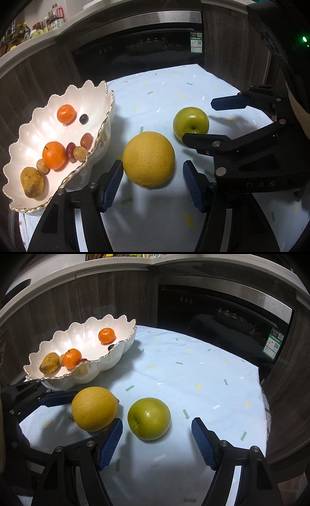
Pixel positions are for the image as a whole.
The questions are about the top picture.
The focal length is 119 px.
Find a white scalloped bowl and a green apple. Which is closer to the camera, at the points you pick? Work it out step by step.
White scalloped bowl: at (104, 124), depth ~ 10.5 cm
Green apple: at (191, 122), depth ~ 13.4 cm
Comparison: 10.5 < 13.4
Answer: white scalloped bowl
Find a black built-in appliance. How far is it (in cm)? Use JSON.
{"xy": [135, 50], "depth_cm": 38.3}
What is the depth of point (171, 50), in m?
0.365
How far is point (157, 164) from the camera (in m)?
0.100
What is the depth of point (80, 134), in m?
0.195
